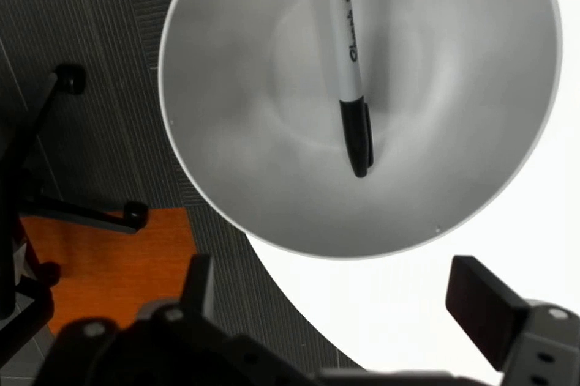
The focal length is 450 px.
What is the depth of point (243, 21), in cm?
23.3
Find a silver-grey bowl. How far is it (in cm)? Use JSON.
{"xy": [229, 122], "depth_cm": 25.3}
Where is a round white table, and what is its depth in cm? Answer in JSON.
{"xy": [370, 312], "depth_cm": 33.9}
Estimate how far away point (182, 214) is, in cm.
118.4
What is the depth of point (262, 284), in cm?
124.9
